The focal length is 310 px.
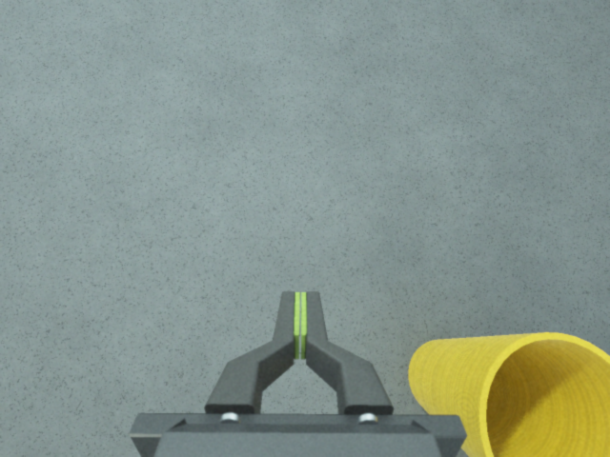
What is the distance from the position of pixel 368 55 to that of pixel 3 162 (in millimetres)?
352

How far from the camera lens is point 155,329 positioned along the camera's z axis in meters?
0.242

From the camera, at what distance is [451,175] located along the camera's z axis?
0.293 metres

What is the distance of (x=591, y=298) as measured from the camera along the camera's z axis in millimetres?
270

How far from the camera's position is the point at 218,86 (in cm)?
30.3

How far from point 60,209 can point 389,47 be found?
347 mm

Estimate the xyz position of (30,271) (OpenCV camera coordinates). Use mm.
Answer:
(-217, 34, 248)

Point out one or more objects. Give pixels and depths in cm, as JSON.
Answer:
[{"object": "cup", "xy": [523, 396], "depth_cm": 20.1}]

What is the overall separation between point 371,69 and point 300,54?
7.3 cm

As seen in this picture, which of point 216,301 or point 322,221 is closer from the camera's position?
point 216,301

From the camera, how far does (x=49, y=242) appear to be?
0.836 ft

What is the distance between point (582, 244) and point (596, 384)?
17.5 cm

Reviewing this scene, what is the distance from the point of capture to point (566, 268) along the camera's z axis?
10.85 inches

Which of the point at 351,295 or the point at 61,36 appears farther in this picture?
the point at 61,36

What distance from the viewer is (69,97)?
0.951ft

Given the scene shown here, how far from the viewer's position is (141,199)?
26.9 cm

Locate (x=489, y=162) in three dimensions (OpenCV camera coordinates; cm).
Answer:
(17.6, -6.3, 29.9)
